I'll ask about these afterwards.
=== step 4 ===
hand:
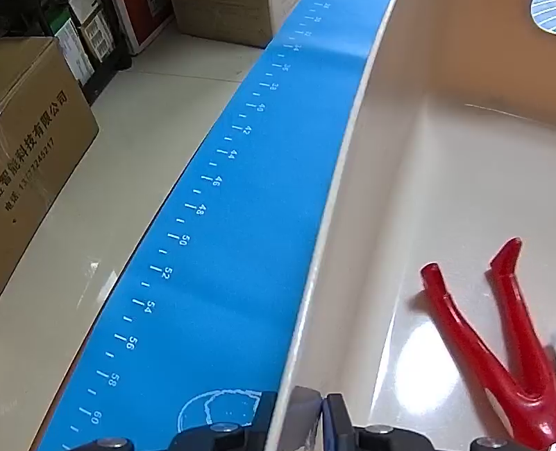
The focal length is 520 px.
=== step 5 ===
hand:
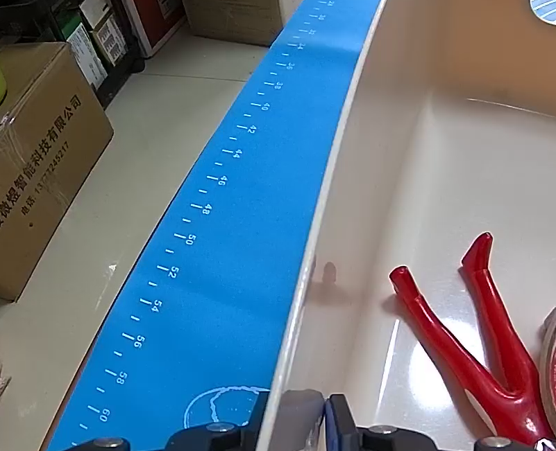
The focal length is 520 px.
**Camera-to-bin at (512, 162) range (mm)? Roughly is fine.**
Close to 253 mm.

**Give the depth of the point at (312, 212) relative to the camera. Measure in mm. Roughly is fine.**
Approximately 247 mm.

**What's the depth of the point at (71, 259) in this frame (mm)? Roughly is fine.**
Roughly 793 mm from the viewpoint.

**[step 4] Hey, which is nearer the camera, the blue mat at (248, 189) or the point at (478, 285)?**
Closer: the point at (478, 285)

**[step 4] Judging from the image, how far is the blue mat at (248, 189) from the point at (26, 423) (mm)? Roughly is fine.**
Looks like 587 mm.

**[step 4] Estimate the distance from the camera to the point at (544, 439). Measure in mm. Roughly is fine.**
Looks like 169 mm.

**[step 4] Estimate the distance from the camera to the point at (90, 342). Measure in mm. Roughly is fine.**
The point at (90, 342) sits about 220 mm away.

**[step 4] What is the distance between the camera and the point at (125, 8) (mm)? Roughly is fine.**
Roughly 943 mm from the viewpoint.

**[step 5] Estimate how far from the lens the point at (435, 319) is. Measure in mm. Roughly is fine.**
I'd estimate 204 mm.

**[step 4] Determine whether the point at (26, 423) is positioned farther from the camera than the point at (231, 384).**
yes

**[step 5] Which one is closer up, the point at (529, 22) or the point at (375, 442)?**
The point at (375, 442) is closest.

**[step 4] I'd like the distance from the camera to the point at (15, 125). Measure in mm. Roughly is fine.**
I'd say 711 mm.

